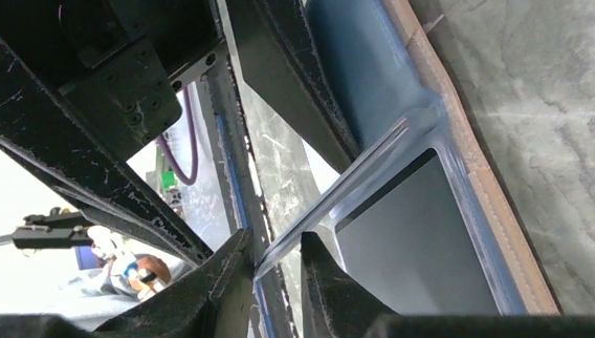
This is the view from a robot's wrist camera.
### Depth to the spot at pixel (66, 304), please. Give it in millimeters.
About 1171 mm from the camera.

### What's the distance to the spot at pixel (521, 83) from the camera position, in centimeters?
11.0 cm, roughly.

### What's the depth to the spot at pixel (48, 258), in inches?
It's about 100.3 in away.

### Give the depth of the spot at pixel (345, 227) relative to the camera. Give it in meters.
0.211 m from the camera.

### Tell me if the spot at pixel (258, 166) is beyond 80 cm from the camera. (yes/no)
no

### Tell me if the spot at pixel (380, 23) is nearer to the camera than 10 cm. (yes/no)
no

